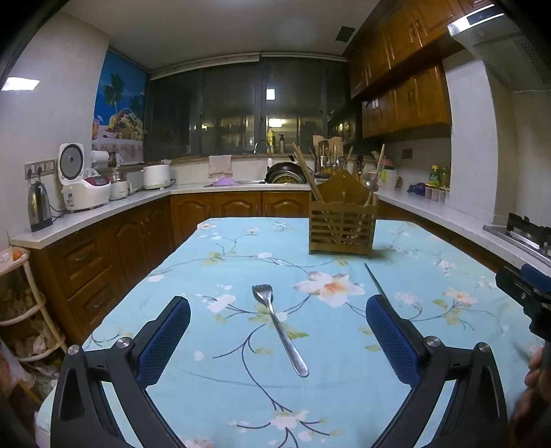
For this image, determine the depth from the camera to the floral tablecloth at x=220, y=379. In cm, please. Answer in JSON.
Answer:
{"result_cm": 16.8}
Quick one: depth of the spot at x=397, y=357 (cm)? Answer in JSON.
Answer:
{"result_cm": 6.7}
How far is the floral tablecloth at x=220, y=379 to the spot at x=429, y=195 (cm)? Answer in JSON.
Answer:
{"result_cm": 142.4}
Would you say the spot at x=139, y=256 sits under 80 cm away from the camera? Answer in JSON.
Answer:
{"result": false}
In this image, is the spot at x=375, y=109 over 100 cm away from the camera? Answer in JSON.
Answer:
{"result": true}
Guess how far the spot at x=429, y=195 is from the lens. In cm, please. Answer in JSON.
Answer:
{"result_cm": 108.5}
